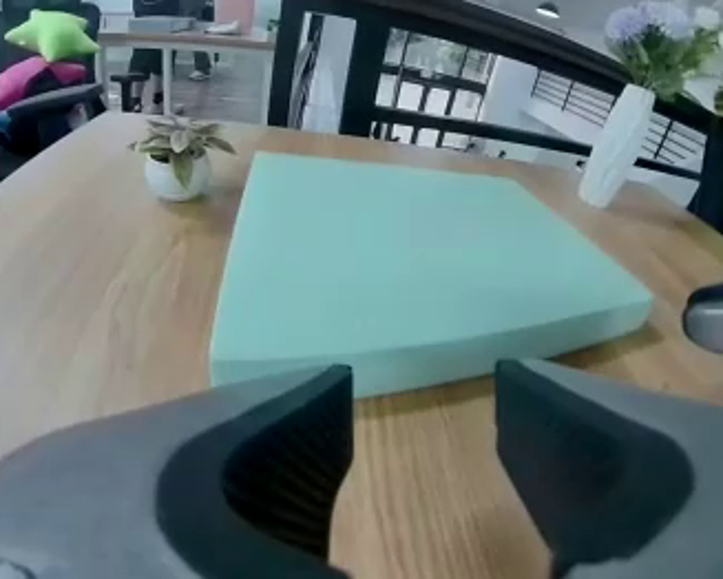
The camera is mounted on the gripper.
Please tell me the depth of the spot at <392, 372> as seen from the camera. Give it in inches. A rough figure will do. 7 in.
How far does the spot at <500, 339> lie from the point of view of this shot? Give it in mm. 192 mm.
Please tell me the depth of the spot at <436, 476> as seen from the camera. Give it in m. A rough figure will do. 0.17 m.
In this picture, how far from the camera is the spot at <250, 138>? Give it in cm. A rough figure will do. 44 cm.
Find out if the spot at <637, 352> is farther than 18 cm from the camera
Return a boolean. True
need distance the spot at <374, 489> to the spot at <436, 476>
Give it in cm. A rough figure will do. 3 cm.
